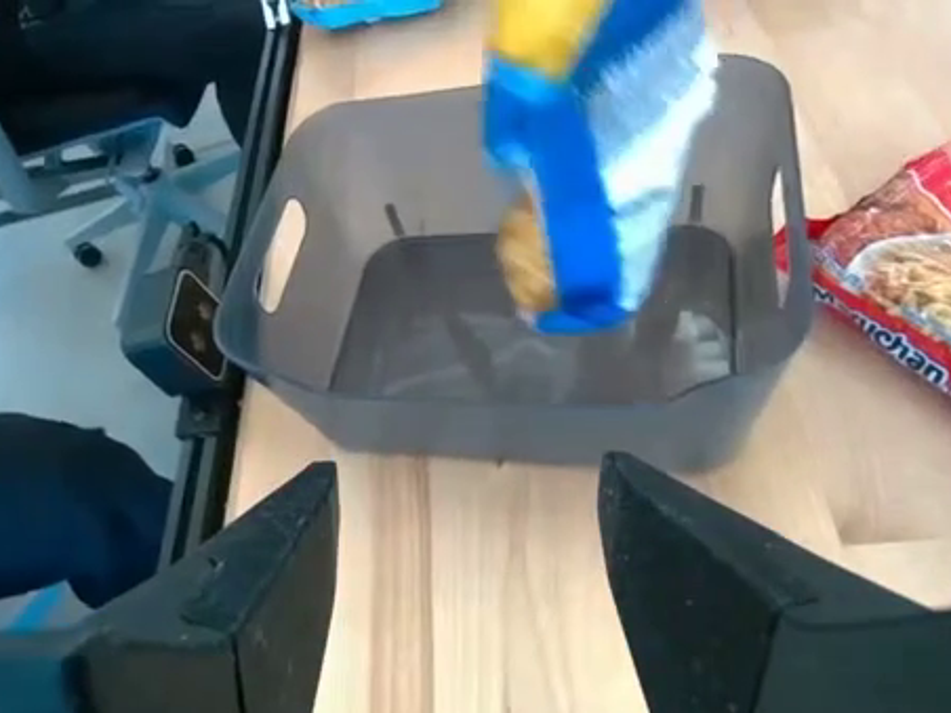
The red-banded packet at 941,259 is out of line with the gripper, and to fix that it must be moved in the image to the left.
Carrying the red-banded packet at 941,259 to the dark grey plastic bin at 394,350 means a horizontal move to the left in the frame.
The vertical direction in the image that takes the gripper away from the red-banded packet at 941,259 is down.
